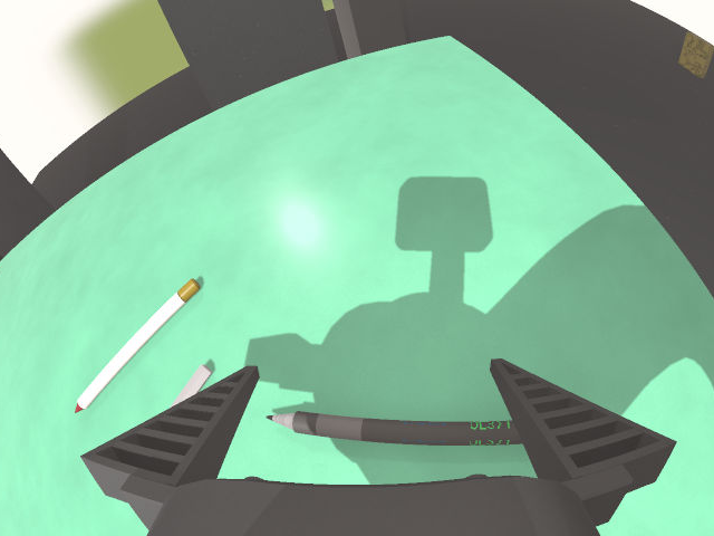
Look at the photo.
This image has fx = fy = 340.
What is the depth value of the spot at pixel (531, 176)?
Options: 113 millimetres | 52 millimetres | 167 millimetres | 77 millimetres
167 millimetres
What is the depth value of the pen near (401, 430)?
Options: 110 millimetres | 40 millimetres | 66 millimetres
110 millimetres
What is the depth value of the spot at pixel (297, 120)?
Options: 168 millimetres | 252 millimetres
252 millimetres
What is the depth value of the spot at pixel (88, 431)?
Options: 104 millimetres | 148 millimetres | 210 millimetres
148 millimetres
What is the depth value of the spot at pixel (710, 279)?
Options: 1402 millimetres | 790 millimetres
790 millimetres
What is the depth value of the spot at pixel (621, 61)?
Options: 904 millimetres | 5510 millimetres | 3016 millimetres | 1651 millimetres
1651 millimetres
